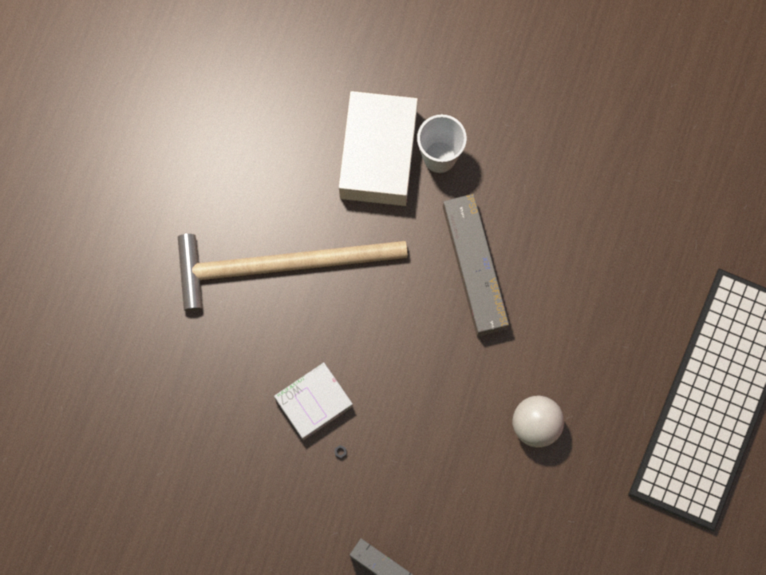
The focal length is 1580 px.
<question>Give the depth of the box at column 377, row 148 relative to the camera.</question>
<answer>7.5 feet</answer>
<question>Now find how far the hammer at column 270, row 263 is from the box at column 377, row 148.</question>
<answer>0.7 feet</answer>
<question>Let me know the depth of the hammer at column 270, row 263.</question>
<answer>7.5 feet</answer>
<question>Distance of the ball at column 538, row 421 from the lens?</question>
<answer>7.2 feet</answer>
<question>Quick one: depth of the keyboard at column 709, row 406?</question>
<answer>7.4 feet</answer>
